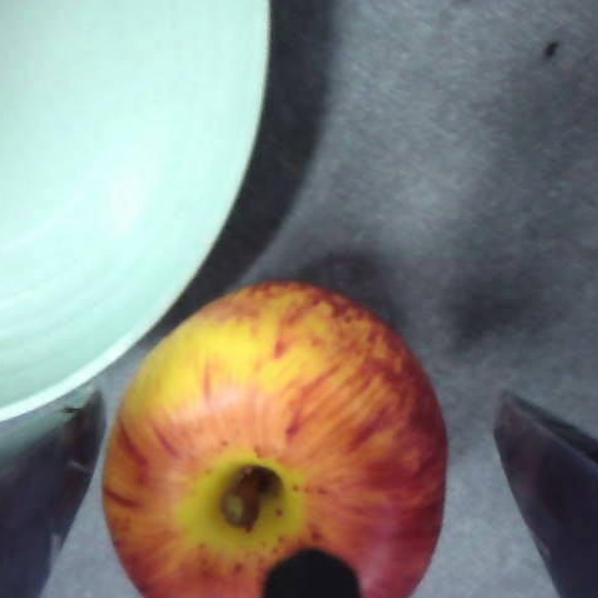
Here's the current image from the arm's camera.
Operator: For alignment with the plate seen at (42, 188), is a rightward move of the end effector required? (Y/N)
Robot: N
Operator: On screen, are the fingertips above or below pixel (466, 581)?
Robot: above
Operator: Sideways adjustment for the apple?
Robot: left: 5 millimeters
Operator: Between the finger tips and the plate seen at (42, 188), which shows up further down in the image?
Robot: the finger tips
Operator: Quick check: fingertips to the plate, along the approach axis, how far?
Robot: 48 millimeters
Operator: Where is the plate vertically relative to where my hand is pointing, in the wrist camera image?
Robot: up: 43 millimeters
